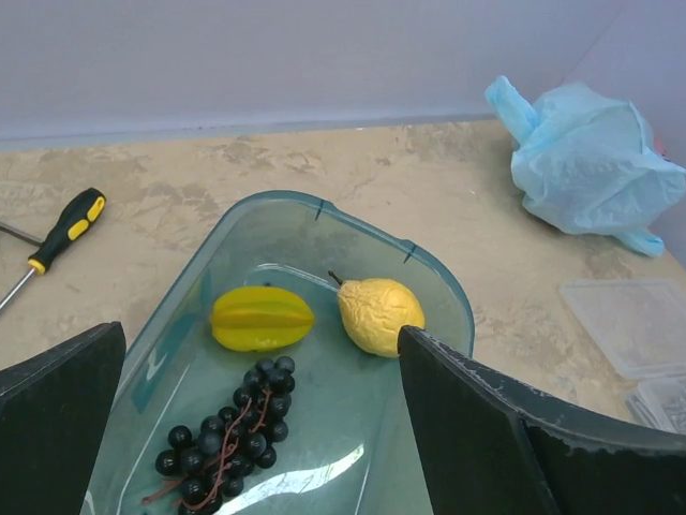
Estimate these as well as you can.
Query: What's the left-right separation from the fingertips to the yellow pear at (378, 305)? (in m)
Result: Approximately 0.095 m to the right.
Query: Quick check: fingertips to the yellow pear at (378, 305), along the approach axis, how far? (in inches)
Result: Still 6.7 in.
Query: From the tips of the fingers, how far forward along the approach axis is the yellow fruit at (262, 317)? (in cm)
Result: That'd be 15.6 cm.
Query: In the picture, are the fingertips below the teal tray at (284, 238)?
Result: Yes.
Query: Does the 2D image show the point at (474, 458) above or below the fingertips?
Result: In the 2D image, the point at (474, 458) is below the fingertips.
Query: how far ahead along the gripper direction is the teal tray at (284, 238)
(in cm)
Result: About 24.9 cm.
